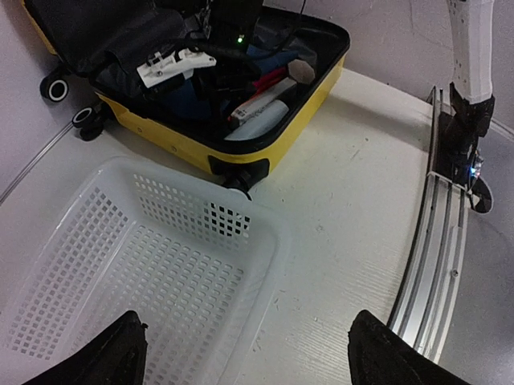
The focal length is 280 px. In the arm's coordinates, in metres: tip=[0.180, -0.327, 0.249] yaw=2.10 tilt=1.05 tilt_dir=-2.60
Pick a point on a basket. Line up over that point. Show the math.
Basket: pixel (154, 241)
Spot straight below the gripper: (251, 344)
Error right in the picture ≈ -0.141 m
Error up in the picture ≈ 0.143 m
Picture right, in the arm's axes = (cos(yaw), sin(yaw)) = (cos(2.10), sin(2.10)) = (-0.505, 0.863)
Picture up, in the arm's axes = (-sin(yaw), cos(yaw)) = (-0.863, -0.505)
Move = error right × picture right + error up × picture up = -0.141 × (-0.505, 0.863) + 0.143 × (-0.863, -0.505) = (-0.052, -0.194) m
Goal = tip + move = (0.180, -0.327) + (-0.052, -0.194) = (0.128, -0.521) m
Distance to move = √((-0.052)² + (-0.194)²) = 0.201 m
Lined up to begin with (within 0.02 m)? 0.201 ≥ 0.02, so no
